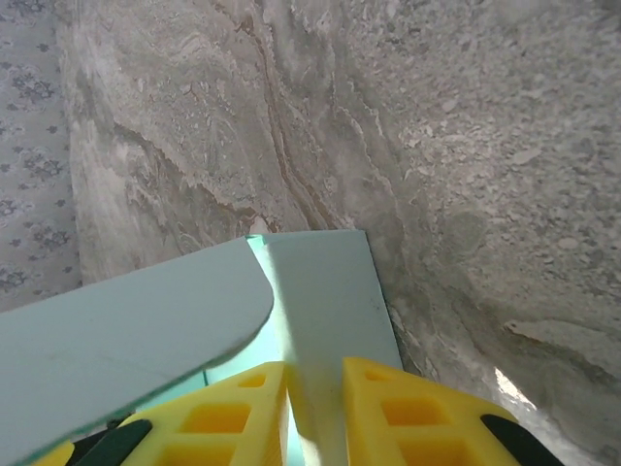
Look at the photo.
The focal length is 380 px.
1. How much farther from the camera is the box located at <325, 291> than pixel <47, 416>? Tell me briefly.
Around 4.1 cm, I think.
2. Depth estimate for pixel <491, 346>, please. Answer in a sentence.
It's roughly 9.4 cm from the lens.
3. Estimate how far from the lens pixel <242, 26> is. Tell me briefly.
16.2 cm from the camera.
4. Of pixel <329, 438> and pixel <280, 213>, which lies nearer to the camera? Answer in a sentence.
Pixel <329, 438> is the nearer one.
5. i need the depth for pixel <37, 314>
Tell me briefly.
Around 7.2 cm.
